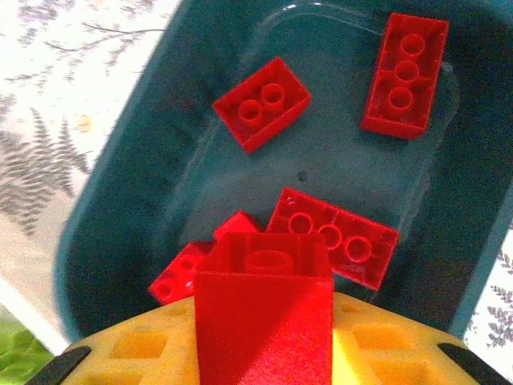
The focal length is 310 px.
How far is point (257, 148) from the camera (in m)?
0.196
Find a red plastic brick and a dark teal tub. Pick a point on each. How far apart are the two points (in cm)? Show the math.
Red plastic brick: pixel (401, 94), depth ≈ 17.1 cm
Dark teal tub: pixel (171, 176), depth ≈ 18.9 cm
Gap across the image ≈ 13.9 cm
Depth gap = 18.9 - 17.1 = 1.8 cm
Total distance = sqrt(gap across the image^2 + depth gap^2) = sqrt(13.9^2 + 1.8^2) = 14.0 cm
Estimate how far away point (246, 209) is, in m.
0.192
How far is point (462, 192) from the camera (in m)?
0.148
